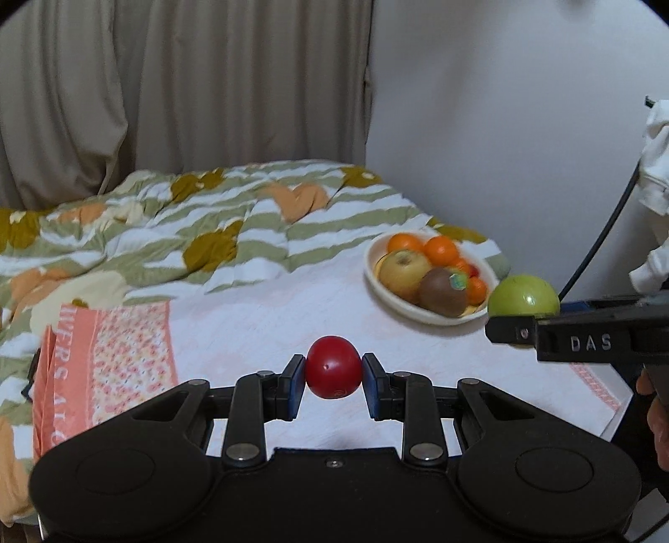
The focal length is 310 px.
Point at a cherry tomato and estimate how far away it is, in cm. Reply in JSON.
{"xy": [333, 370], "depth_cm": 14.2}
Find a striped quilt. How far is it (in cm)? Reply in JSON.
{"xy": [163, 236], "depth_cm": 76.2}
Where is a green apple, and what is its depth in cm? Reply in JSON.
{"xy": [519, 295], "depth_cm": 18.3}
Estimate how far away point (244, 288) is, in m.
0.423
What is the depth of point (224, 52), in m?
0.953
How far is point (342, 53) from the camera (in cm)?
114.9
